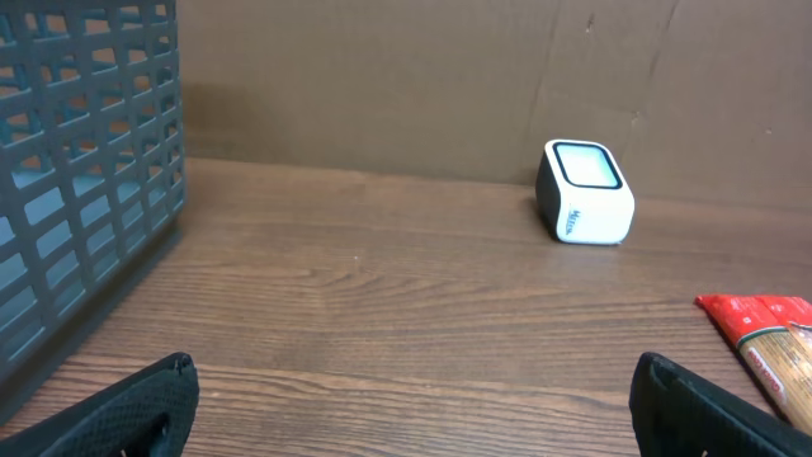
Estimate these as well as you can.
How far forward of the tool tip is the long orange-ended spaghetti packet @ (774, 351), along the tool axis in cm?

Along where the gripper points, the separation between its tips and the long orange-ended spaghetti packet @ (774, 351) is 17.4 cm.

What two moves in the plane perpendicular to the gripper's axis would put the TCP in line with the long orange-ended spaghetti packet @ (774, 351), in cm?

In gripper coordinates, pointing the fingers straight at the long orange-ended spaghetti packet @ (774, 351) calls for a shift of 28.7 cm right and 15.2 cm down.

